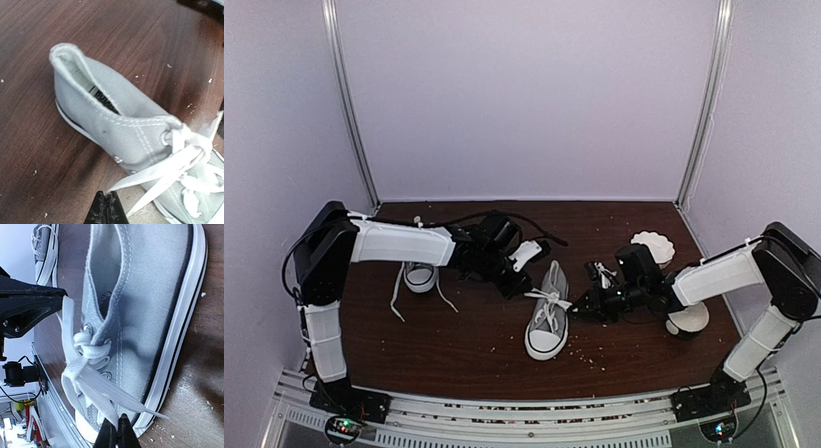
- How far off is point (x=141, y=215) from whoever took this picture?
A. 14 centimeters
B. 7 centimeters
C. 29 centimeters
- A
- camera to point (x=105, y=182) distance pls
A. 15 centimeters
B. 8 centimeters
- A
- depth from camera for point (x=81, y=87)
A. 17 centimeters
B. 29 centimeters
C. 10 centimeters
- C
